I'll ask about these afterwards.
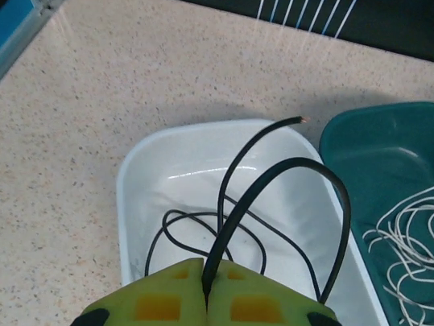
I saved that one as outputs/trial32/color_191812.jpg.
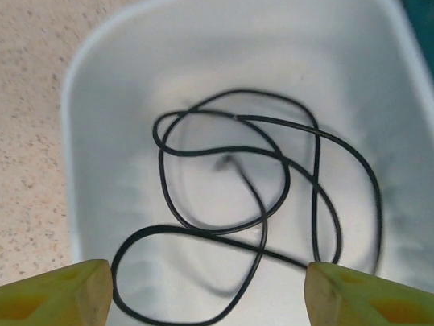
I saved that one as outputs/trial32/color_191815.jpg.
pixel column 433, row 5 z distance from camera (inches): 7.2
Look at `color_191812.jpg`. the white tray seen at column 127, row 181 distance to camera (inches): 9.2
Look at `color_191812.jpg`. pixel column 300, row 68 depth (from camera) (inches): 15.7
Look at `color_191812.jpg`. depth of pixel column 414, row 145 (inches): 13.3
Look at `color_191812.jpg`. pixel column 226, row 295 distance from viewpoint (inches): 2.7
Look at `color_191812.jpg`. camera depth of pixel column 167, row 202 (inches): 11.4
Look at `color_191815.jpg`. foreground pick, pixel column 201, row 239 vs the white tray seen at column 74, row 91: white tray seen at column 74, row 91
